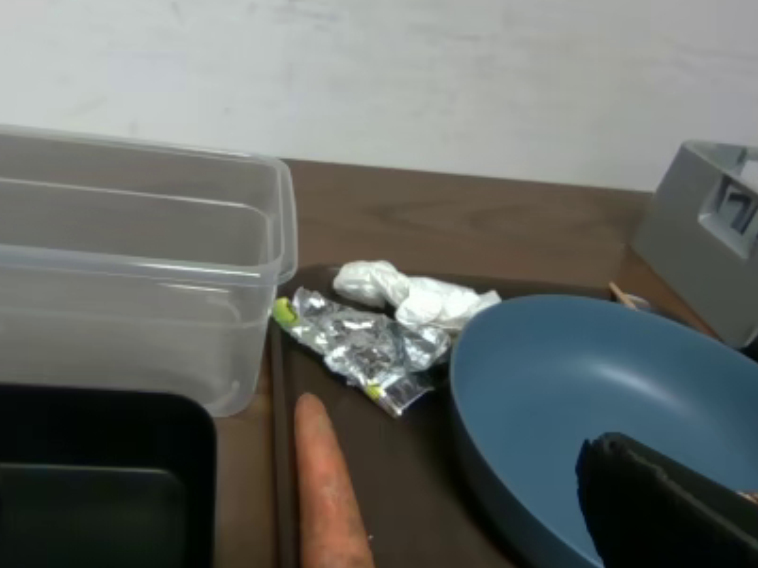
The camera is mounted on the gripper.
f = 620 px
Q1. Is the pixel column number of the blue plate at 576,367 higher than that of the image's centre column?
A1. yes

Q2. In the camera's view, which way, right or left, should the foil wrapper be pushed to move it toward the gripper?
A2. left

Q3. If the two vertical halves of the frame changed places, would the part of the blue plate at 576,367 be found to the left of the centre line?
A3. yes

